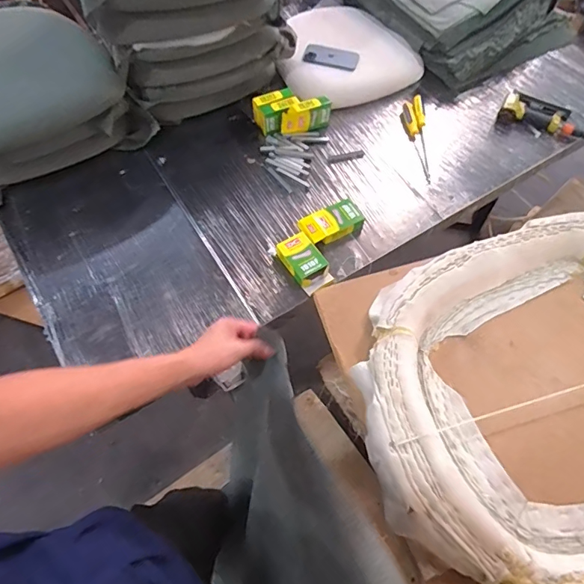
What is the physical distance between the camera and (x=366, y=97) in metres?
1.383

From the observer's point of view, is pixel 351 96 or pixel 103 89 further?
pixel 351 96

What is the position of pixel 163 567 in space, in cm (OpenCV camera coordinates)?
(-13.9, 30.1, 51.0)

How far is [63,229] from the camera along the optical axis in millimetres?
1136

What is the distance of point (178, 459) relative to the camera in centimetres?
152.9

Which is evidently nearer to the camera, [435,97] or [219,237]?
[219,237]

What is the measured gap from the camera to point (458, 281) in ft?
2.349

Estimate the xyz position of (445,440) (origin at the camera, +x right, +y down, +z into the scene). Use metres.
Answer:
(0.215, 0.207, 0.631)

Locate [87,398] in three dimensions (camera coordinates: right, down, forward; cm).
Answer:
(-22.2, 11.7, 51.4)

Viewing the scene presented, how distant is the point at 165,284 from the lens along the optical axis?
104.6 centimetres

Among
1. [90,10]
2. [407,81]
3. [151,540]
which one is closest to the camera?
[151,540]

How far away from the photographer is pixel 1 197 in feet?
3.967

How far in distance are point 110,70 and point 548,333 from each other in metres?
1.090

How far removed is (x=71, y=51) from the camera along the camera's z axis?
1.078 metres

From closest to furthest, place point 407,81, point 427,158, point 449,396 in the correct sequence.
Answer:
point 449,396, point 427,158, point 407,81

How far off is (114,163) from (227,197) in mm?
343

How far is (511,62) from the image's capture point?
1.475 m

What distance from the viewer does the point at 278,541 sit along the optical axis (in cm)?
65.9

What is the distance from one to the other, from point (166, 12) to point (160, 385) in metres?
0.866

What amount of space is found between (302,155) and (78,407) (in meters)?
0.919

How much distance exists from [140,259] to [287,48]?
2.402 feet

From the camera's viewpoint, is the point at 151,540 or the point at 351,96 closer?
the point at 151,540

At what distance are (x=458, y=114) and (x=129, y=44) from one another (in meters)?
0.934
